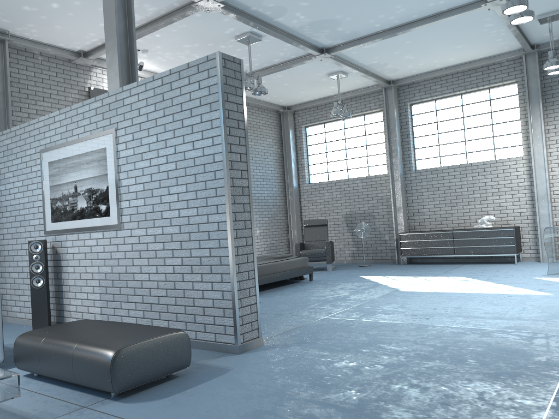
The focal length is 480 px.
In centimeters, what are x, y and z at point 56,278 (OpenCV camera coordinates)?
(-258, 80, 559)

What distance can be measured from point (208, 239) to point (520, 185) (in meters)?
7.41

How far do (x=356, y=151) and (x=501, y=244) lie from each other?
4.02 m

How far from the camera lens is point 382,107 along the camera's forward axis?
36.0 ft

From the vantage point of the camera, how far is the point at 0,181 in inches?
252

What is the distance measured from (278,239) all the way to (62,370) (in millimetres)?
8818

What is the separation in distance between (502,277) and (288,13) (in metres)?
5.00

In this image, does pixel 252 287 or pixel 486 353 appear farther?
pixel 252 287

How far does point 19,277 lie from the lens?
613 cm

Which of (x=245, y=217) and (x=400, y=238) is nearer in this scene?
(x=245, y=217)

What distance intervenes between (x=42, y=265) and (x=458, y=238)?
24.4 feet

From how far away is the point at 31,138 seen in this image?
589 cm

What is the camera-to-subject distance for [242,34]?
7461 mm

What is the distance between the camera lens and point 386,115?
10.6m

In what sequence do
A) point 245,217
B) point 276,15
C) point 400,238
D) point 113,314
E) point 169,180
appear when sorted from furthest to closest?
point 400,238 > point 276,15 > point 113,314 > point 169,180 > point 245,217

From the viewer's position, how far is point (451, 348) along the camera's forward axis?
3681mm

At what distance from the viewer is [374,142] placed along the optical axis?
37.1ft

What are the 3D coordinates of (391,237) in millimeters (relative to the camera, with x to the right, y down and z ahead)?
(2525, 633, 10896)

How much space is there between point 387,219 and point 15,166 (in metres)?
7.57

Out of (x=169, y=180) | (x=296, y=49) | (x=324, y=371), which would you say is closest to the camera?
(x=324, y=371)

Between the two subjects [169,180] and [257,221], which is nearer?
[169,180]

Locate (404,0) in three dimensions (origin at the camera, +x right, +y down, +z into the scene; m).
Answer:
(1.73, -2.89, 6.70)

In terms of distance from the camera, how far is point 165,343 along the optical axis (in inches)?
130
